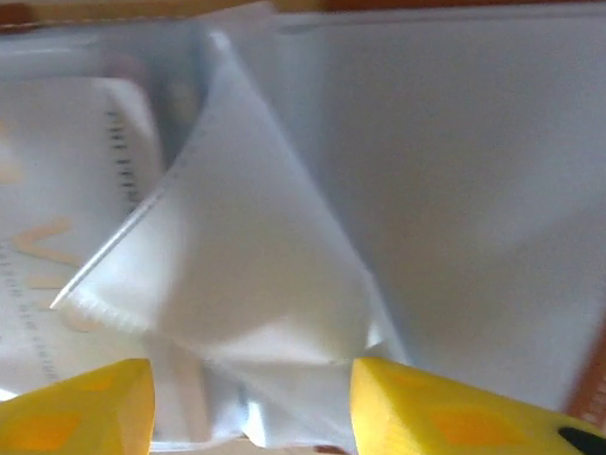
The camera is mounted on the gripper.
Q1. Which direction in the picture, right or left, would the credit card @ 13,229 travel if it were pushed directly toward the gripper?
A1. right

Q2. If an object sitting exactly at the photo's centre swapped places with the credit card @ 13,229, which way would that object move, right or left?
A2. left

